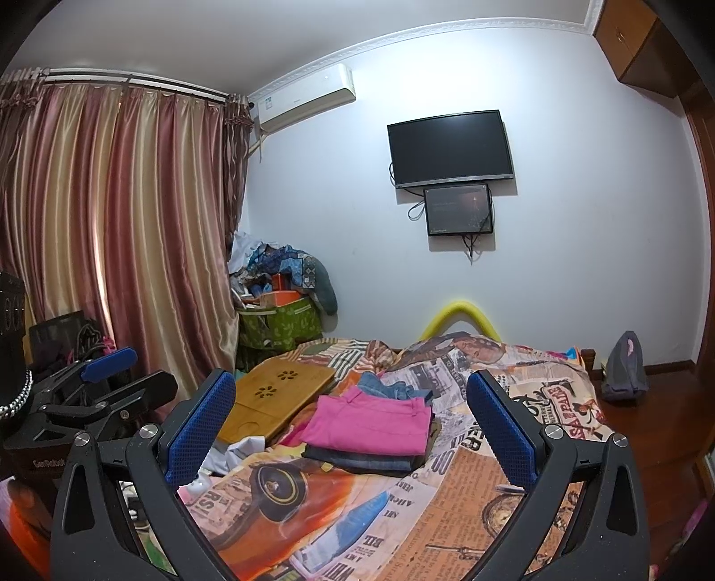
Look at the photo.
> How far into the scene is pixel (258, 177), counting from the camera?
roughly 2.13 meters
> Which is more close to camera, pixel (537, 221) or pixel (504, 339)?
pixel (537, 221)
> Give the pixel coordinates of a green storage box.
(279, 324)
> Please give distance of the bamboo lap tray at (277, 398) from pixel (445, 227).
roughly 1.25 meters
